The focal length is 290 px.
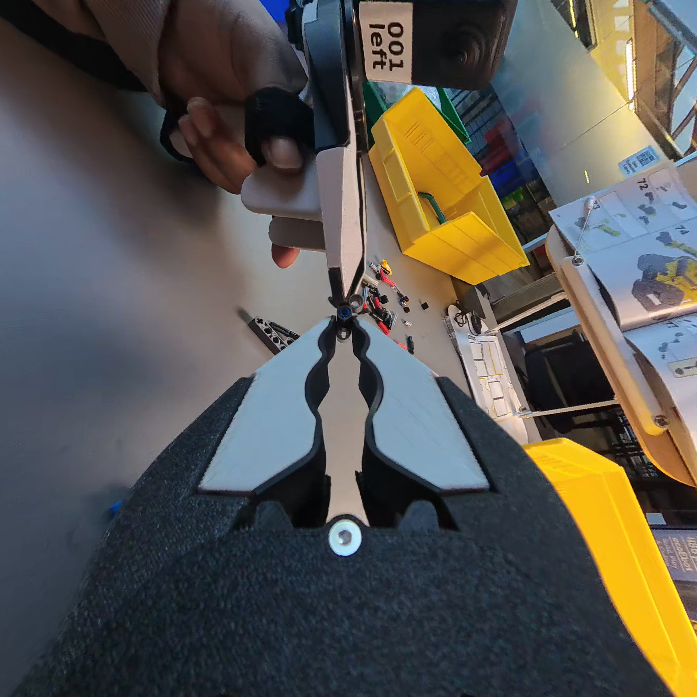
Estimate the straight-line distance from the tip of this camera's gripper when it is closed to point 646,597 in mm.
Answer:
523

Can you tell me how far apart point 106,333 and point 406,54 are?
22.4 centimetres

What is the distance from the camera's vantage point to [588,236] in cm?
35.7

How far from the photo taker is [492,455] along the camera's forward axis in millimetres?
71

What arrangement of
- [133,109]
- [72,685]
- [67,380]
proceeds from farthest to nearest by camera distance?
1. [133,109]
2. [67,380]
3. [72,685]

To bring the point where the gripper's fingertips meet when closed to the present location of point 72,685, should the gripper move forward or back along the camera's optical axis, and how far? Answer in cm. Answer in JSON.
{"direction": "back", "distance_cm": 11.5}

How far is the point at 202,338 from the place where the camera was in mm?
170

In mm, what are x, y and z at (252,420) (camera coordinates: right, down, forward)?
(-26, 19, 79)

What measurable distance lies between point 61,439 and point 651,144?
4956mm

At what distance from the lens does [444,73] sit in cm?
17.4

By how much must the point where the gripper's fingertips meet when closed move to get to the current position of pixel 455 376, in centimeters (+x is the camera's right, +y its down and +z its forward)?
(14.2, 5.2, 23.6)

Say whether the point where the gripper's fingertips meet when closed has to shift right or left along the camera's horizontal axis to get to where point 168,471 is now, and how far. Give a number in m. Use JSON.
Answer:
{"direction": "left", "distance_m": 0.041}

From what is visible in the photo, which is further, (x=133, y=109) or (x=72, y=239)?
(x=133, y=109)

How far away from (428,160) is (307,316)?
1.446 ft

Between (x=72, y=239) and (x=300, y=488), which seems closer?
(x=300, y=488)

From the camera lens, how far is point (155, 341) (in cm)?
15.3

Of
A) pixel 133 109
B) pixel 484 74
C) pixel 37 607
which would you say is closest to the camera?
pixel 37 607

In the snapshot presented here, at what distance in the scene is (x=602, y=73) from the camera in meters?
3.440

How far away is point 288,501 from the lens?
0.228 ft

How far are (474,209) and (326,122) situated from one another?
58.1 cm

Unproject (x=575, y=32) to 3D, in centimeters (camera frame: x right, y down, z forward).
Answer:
(299.1, -415.6, 384.6)

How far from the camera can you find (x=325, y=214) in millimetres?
131

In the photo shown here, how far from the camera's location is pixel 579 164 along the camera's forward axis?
3.507 meters

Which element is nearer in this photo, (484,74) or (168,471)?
(168,471)

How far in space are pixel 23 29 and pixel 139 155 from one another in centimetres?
7.6

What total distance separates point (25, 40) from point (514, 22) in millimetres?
6391

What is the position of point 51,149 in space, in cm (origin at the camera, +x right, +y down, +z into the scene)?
(-15.4, -10.3, 15.1)
